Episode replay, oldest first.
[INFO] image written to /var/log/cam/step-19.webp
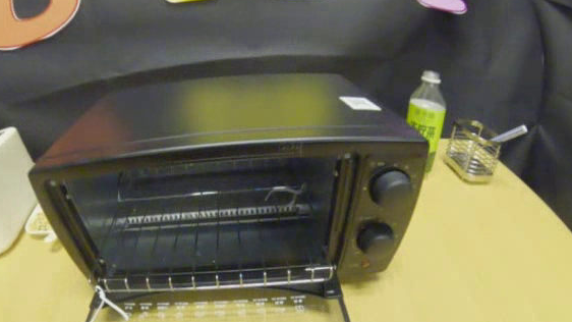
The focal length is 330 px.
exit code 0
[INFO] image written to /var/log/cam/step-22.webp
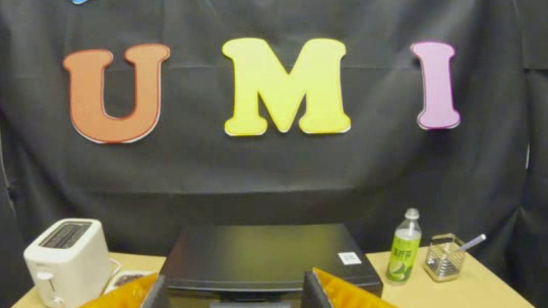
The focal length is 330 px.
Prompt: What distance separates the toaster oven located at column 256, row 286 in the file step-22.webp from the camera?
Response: ~41.4 centimeters

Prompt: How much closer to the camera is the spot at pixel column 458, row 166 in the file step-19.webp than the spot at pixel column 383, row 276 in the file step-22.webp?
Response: 13.8 centimeters

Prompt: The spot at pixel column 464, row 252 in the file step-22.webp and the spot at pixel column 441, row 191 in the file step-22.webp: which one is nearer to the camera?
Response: the spot at pixel column 464, row 252 in the file step-22.webp

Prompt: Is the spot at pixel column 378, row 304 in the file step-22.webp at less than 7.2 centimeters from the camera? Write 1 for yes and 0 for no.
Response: 0

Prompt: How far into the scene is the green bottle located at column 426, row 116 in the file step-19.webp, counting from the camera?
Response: ~49.3 centimeters

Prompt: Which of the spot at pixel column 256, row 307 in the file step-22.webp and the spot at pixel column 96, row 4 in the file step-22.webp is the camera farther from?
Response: the spot at pixel column 96, row 4 in the file step-22.webp

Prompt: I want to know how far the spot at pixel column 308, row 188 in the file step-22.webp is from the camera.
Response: ~90.1 centimeters

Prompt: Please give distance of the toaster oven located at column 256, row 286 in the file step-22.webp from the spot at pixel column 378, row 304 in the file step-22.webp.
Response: ~34.1 centimeters

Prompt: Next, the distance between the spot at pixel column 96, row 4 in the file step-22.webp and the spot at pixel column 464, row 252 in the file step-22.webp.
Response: ~127.2 centimeters

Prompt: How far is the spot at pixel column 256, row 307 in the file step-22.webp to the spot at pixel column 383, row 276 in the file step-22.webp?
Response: ~43.8 centimeters

